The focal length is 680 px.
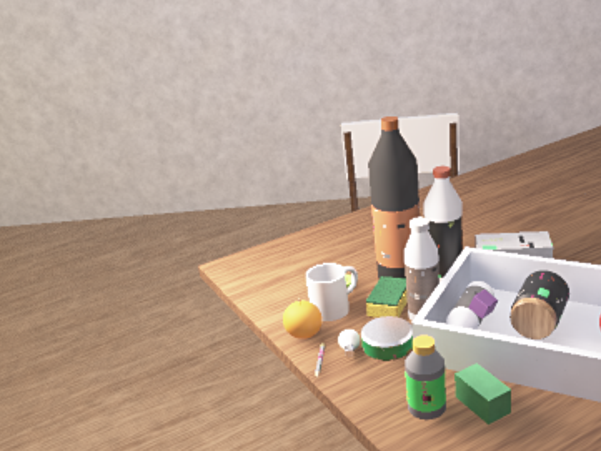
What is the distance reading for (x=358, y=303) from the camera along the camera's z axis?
1.245 m

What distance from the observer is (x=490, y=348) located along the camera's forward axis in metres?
0.979

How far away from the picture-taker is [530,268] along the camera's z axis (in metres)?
1.166

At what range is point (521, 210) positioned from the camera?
4.939 feet

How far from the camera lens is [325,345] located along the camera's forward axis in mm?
1132

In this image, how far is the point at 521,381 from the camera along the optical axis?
97.5 centimetres

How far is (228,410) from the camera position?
2.437 metres

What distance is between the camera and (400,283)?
1.223 metres

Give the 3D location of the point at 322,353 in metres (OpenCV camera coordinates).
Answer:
(0.036, 0.210, 1.107)

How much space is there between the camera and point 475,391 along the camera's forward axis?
919mm
